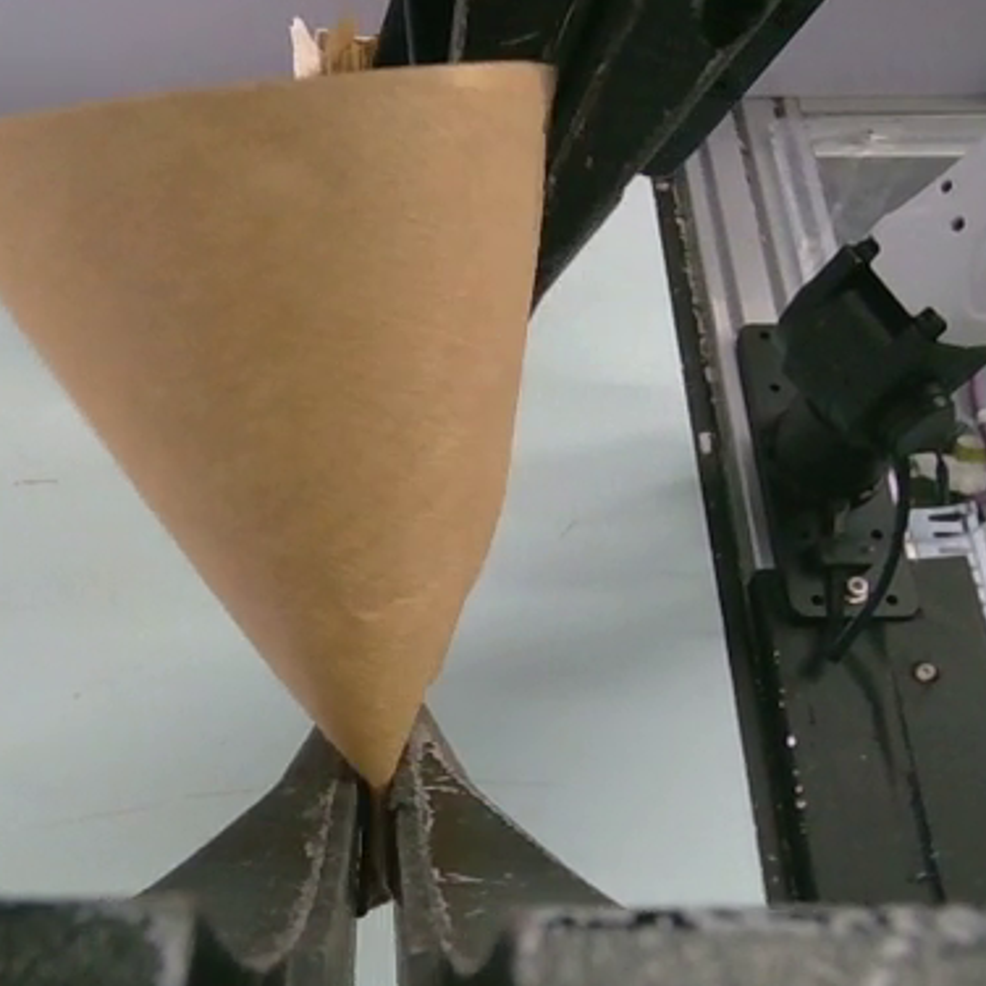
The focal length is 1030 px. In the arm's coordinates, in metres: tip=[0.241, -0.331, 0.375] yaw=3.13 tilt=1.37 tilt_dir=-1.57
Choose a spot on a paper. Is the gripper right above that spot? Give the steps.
Paper: pixel (266, 279)
Where the gripper would land: (376, 725)
Error right in the image ≈ -0.005 m
Error up in the image ≈ 0.011 m
Image right, in the arm's axes = (cos(yaw), sin(yaw)) = (cos(3.13), sin(3.13)) = (-1.000, 0.012)
Image up, in the arm's axes = (-sin(yaw), cos(yaw)) = (-0.012, -1.000)
Move = error right * image right + error up * image up = -0.005 * (-1.000, 0.012) + 0.011 * (-0.012, -1.000) = (0.005, -0.011) m
Goal = tip + move = (0.241, -0.331) + (0.005, -0.011) = (0.246, -0.342) m
Distance to move = sqrt(0.005^2 + (-0.011)^2) = 0.012 m
Lined up (within 0.02 m)? 0.012 < 0.02, so yes
